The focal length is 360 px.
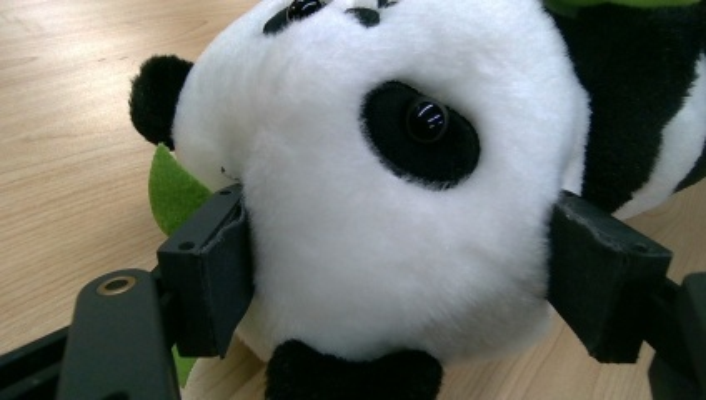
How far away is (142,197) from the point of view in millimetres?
152

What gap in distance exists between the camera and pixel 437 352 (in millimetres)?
76

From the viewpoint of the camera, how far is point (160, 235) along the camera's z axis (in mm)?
143

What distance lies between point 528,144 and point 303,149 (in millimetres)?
46

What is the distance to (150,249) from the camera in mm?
139

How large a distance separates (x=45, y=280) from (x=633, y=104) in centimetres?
18.2

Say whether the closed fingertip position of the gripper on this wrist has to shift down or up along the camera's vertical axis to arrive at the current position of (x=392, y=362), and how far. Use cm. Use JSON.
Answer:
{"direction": "down", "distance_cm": 3.1}

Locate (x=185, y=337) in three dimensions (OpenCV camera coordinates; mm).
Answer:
(-32, 26, 68)

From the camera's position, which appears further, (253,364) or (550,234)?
(253,364)

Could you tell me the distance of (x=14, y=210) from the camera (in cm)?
13.7

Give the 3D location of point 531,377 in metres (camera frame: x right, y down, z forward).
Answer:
(0.071, 0.071, 0.143)

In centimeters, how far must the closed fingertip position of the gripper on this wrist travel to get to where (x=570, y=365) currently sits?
11.2

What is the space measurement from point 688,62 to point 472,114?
1.97 inches

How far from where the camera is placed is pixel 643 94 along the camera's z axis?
0.263 ft

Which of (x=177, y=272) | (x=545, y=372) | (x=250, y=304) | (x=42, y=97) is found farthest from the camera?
(x=42, y=97)

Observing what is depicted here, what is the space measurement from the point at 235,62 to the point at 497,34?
0.198ft

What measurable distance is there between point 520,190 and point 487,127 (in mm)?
15

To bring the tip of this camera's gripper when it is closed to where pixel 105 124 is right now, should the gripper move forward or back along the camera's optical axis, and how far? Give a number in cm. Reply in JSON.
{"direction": "forward", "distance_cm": 6.0}

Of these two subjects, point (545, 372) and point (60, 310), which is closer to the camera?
point (60, 310)

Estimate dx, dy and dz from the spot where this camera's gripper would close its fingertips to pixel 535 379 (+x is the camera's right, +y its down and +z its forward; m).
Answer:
(0.063, 0.069, 0.031)

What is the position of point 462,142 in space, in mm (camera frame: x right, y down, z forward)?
(22, -12, 74)

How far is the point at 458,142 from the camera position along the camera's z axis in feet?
0.24

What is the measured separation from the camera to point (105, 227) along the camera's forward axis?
0.14 metres

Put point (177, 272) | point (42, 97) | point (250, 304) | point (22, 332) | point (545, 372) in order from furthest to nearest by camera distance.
point (42, 97)
point (545, 372)
point (22, 332)
point (250, 304)
point (177, 272)

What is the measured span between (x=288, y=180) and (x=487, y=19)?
53mm

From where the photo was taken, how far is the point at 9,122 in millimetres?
160
